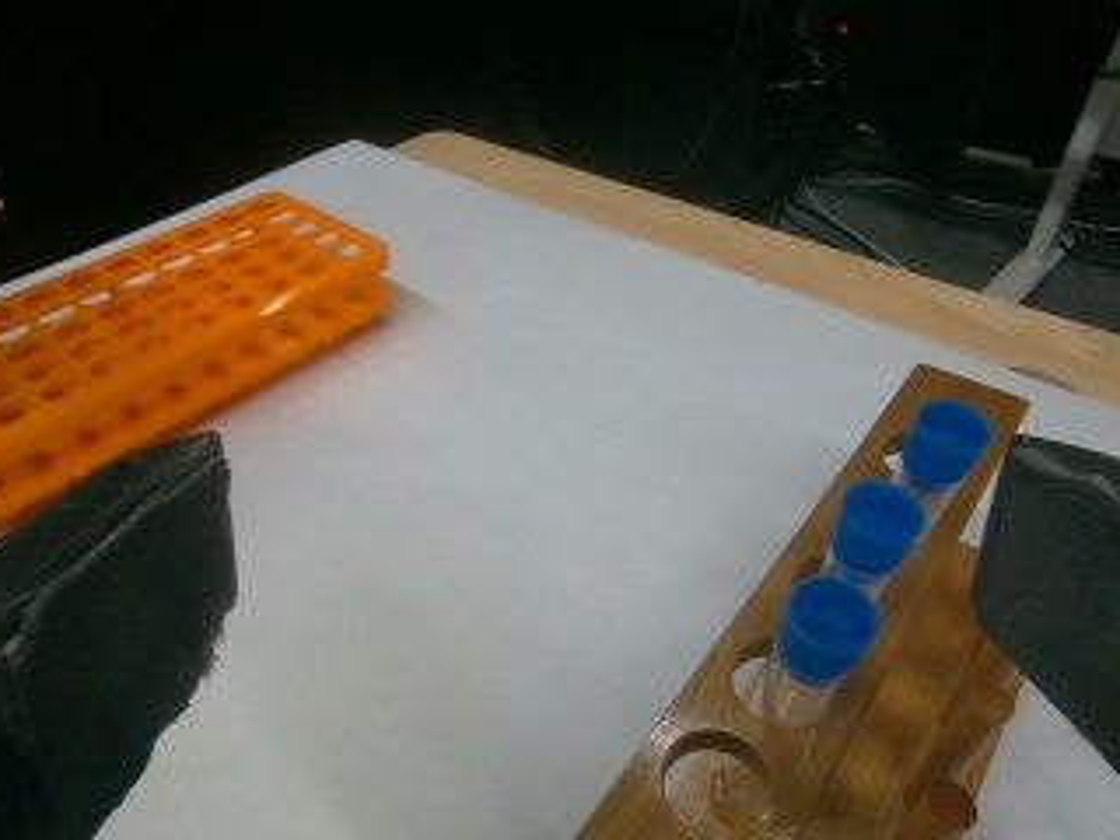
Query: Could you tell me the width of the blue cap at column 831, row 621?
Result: 1.5 centimetres
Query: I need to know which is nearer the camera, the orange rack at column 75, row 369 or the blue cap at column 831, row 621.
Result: the blue cap
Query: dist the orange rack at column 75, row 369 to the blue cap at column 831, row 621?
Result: 33.9 centimetres
